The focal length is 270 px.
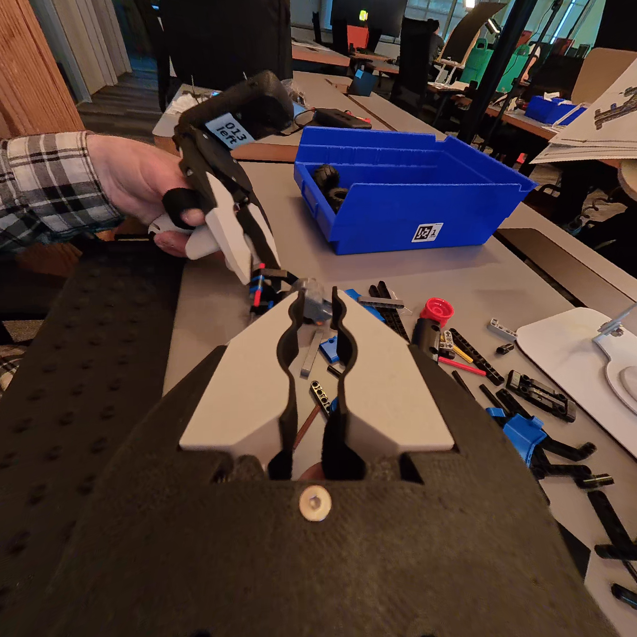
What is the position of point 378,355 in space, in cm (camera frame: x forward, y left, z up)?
(9.0, -2.0, -1.3)

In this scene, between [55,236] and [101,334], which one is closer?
[101,334]

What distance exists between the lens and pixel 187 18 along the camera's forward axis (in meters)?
0.744

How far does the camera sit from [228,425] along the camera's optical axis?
67mm

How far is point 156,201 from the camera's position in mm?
257

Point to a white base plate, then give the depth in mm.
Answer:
[568,344], 305 mm

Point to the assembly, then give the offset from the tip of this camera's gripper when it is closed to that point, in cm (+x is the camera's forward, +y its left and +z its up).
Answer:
(267, 293), offset (7.6, 4.4, 0.7)

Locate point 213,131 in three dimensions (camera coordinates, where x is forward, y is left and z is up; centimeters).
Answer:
(25.8, 10.1, 18.1)

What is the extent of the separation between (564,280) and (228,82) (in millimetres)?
1035

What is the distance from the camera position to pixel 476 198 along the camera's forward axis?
1.161ft

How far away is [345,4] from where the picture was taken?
464.1 cm

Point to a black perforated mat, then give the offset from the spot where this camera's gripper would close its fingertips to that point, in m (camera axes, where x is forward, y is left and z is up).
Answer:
[86, 344], offset (0.063, 0.188, -0.036)

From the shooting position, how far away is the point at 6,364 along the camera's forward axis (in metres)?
0.295

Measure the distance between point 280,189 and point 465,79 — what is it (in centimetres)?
305.2

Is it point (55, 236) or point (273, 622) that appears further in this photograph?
point (55, 236)

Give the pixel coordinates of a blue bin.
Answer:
[413, 213]

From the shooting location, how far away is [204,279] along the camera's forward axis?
1.018 ft

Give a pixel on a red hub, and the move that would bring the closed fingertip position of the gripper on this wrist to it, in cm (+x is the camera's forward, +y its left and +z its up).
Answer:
(436,308), offset (15.2, -13.4, -0.4)

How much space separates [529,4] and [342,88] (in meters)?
0.788

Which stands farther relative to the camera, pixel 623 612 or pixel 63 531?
pixel 623 612

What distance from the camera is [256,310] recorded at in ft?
0.852

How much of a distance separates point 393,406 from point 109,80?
218.71 inches
